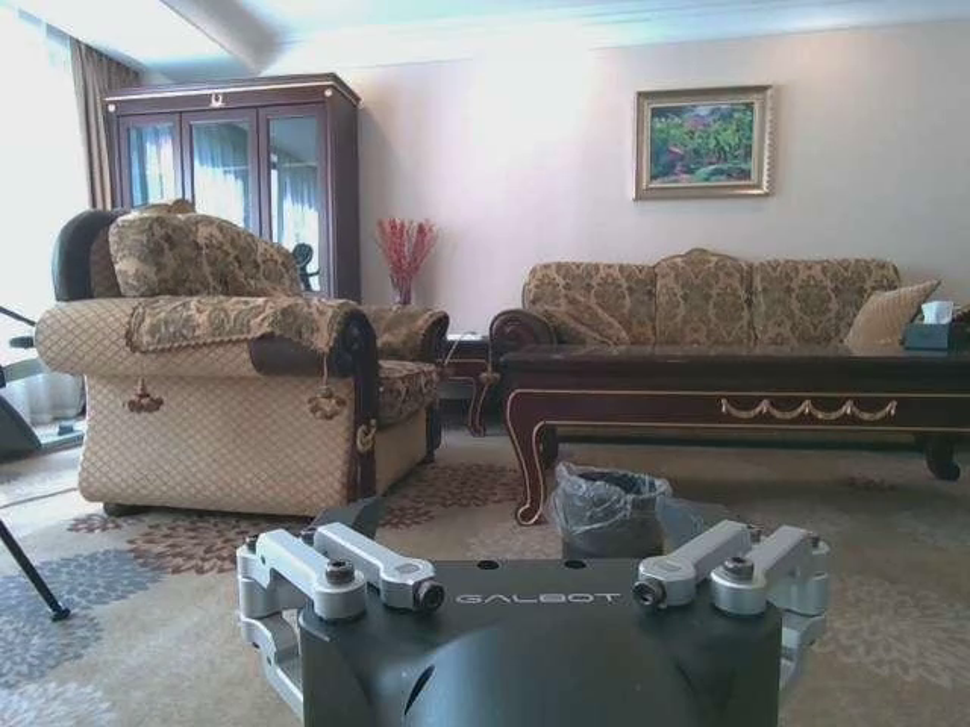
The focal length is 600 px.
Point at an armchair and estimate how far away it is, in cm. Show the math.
Pixel: (247, 394)
Edges: (43, 357), (436, 368)
Span in pixels = √((436 − 43)² + (368 − 357)²) = 393 px
Physical span ≈ 118.9 cm
Distance from the camera = focal length × physical span ÷ span in pixels = 600 × 118.9 ÷ 393 = 181.5 cm
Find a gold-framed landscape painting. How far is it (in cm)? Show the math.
Pixel: (705, 140)
Edges: (636, 144), (773, 139)
Span in pixels = √((773 − 636)² + (144 − 139)²) = 137 px
Physical span ≈ 78.1 cm
Distance from the camera = focal length × physical span ÷ span in pixels = 600 × 78.1 ÷ 137 = 342.0 cm
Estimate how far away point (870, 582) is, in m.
1.353
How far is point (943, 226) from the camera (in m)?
3.355
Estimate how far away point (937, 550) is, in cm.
153.6
